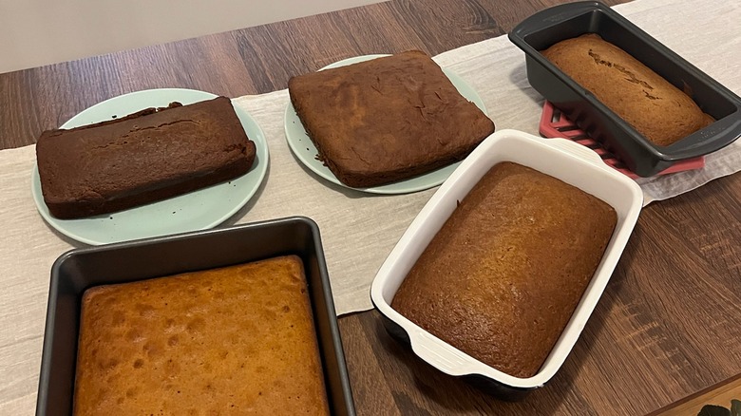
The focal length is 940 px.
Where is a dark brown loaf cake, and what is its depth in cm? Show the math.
Position in the image: (509, 267)
Edges: (443, 339), (579, 191)
Apparent span = sqrt((579 - 443)^2 + (339 - 191)^2) = 201 px
Actual span ≈ 20.1 cm
Depth = focal length * actual span / apparent span = 940 * 20.1 / 201 = 94.0 cm
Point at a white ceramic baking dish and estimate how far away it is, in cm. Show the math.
Position in the image: (446, 202)
Edges: (418, 354), (591, 151)
Apparent span = sqrt((591 - 418)^2 + (354 - 151)^2) = 267 px
Actual span ≈ 27.4 cm
Depth = focal length * actual span / apparent span = 940 * 27.4 / 267 = 96.5 cm
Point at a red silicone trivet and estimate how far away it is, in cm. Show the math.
Position in the image: (579, 137)
Edges: (541, 122), (701, 167)
Apparent span = sqrt((701 - 541)^2 + (167 - 122)^2) = 166 px
Actual span ≈ 20.7 cm
Depth = focal length * actual span / apparent span = 940 * 20.7 / 166 = 117.2 cm
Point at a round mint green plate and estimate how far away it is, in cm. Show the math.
Position in the image: (164, 210)
Edges: (39, 210), (267, 157)
Apparent span = sqrt((267 - 39)^2 + (210 - 157)^2) = 234 px
Actual span ≈ 26.4 cm
Depth = focal length * actual span / apparent span = 940 * 26.4 / 234 = 106.1 cm
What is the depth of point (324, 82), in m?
1.152
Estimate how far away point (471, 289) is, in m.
0.912
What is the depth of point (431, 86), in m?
1.150
